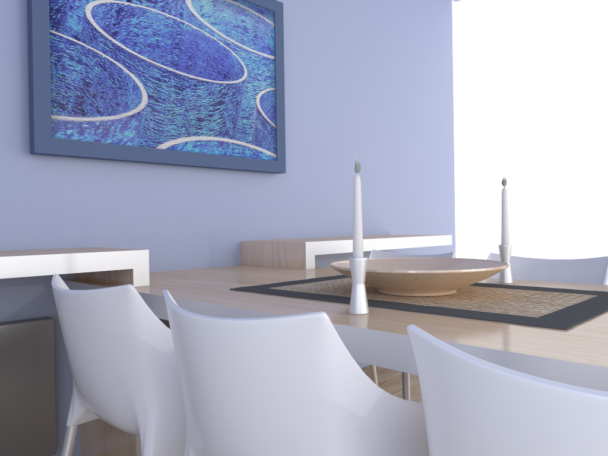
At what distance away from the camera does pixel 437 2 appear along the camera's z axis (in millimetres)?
4055

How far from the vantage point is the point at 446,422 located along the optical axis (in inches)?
23.5

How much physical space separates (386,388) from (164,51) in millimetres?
2071

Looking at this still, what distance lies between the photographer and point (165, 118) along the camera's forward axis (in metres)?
2.29

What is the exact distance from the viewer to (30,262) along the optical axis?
5.03 ft

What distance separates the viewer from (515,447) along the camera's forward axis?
511mm

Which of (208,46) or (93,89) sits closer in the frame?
(93,89)

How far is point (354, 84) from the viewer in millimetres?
3323

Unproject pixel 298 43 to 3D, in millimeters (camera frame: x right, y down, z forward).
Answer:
(-32, -1040, 2971)

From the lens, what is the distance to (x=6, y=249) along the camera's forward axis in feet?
6.25

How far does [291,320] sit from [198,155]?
5.81ft

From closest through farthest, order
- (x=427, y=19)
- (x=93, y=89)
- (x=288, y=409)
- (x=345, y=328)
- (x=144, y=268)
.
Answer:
(x=288, y=409) → (x=345, y=328) → (x=144, y=268) → (x=93, y=89) → (x=427, y=19)

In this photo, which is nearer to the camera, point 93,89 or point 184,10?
point 93,89

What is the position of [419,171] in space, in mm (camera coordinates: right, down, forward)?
(845, -415, 3854)

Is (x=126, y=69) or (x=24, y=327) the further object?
(x=126, y=69)

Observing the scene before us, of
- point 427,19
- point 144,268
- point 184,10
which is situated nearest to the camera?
point 144,268

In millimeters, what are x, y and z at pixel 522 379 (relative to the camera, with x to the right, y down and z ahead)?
(204, 142, 492)

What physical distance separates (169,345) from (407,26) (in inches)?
127

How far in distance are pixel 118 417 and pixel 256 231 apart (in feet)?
5.16

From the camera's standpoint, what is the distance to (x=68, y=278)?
2061mm

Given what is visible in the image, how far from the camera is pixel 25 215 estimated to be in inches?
76.8

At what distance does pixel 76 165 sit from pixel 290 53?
1.38 metres

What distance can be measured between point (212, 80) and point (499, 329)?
6.27 feet
